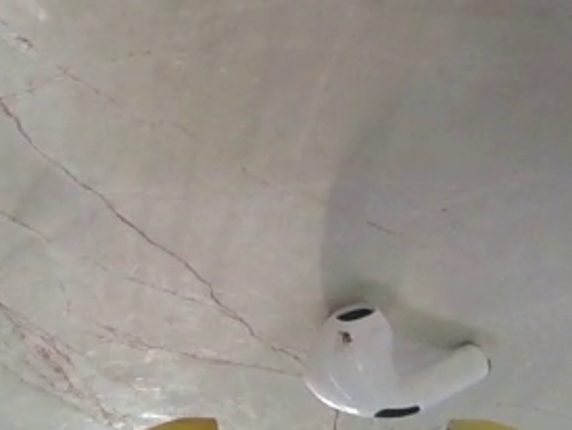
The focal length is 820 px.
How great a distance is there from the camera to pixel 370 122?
0.109 meters

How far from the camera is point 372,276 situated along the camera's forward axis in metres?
0.129

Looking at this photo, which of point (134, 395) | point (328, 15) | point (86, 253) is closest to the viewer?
point (328, 15)

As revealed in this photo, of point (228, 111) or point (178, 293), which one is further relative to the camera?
point (178, 293)

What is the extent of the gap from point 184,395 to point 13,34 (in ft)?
0.237

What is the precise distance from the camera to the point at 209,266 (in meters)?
0.124

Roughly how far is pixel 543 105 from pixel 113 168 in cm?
5.9

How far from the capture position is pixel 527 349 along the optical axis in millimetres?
145

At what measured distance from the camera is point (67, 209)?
11.5 cm

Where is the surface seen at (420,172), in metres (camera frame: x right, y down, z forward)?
(0.019, -0.006, 0.116)

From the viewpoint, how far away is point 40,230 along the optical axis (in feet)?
0.382

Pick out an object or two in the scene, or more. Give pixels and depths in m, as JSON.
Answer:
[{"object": "white earbud", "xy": [389, 366], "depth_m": 0.132}]

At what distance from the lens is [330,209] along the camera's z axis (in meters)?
0.119

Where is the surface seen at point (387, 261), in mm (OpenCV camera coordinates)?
(16, 7, 127)

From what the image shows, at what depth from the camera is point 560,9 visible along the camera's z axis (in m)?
0.100

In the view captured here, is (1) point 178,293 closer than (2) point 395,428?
Yes

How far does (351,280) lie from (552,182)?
3.4cm
